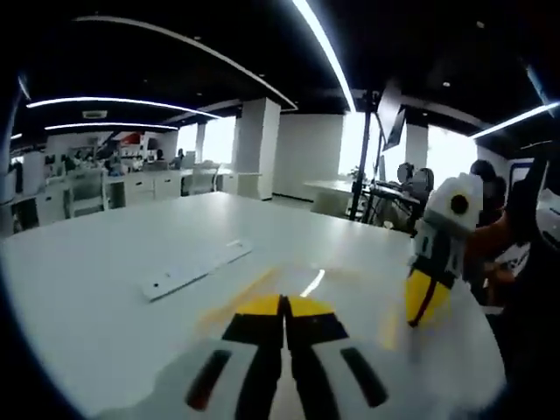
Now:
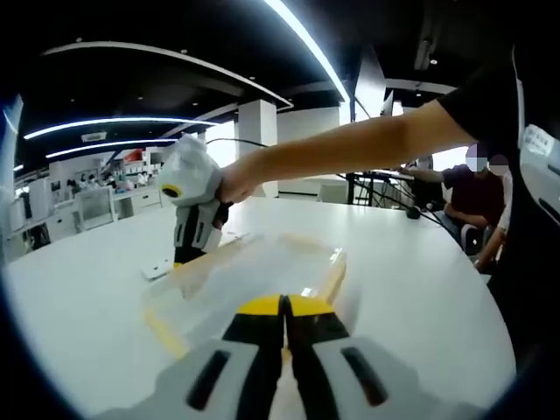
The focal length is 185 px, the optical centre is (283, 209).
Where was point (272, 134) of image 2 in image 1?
[273, 135]
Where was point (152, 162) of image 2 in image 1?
[149, 147]
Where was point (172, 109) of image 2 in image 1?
[176, 97]
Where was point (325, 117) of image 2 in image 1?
[328, 124]
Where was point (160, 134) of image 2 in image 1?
[161, 120]
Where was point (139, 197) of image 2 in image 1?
[132, 183]
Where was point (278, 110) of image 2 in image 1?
[282, 111]
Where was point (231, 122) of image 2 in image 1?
[233, 117]
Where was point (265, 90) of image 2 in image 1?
[273, 89]
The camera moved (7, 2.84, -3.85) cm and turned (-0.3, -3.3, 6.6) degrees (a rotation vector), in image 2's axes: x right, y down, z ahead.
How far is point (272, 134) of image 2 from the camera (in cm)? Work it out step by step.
In image 1: (273, 135)
Lens distortion: small
Without the rotation = (273, 135) rotated by (0.3, 3.3, -6.6) degrees = (275, 135)
Parallax in x = 275 - 272 = 3 px, too small to triangulate
Depth by eye: about 465.9 cm
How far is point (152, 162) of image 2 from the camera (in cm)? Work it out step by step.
In image 1: (149, 147)
Lens distortion: too large to triangulate
Depth by eye: about 411.9 cm
